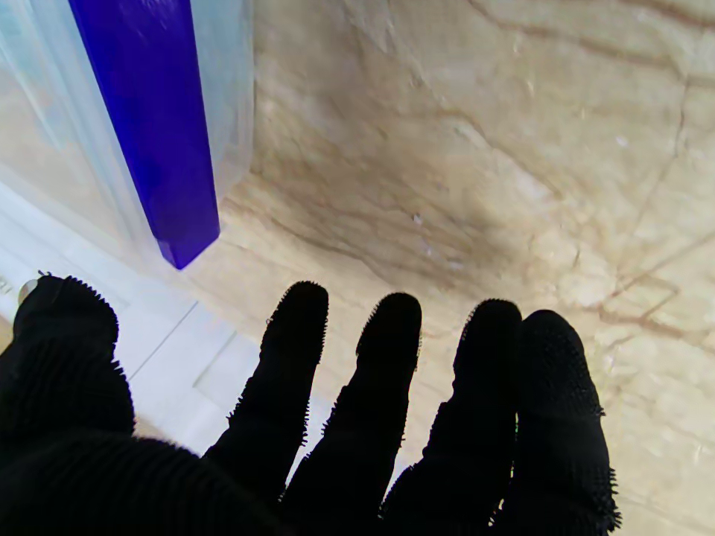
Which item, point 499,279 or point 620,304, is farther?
point 499,279

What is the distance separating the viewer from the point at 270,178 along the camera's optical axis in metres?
0.204

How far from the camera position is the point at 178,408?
1.206ft

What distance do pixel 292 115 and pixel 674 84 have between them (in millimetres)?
122

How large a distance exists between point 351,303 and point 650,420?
154 mm

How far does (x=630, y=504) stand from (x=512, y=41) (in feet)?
0.893

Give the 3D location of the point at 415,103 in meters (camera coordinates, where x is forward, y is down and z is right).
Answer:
(0.139, -0.054, 0.019)

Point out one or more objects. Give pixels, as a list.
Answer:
- latch (152, 126)

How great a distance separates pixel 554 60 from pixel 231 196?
174mm

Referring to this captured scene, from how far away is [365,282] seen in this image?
22.7 centimetres

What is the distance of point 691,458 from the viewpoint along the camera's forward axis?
19.6 cm

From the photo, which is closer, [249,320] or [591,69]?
[591,69]

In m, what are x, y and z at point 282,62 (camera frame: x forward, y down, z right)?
(0.152, -0.076, -0.028)

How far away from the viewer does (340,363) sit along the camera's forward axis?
32.4cm

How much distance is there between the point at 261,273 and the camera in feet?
0.930

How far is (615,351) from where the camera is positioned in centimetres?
17.3

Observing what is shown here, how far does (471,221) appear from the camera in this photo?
16.2 cm

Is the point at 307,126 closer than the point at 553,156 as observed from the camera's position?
No
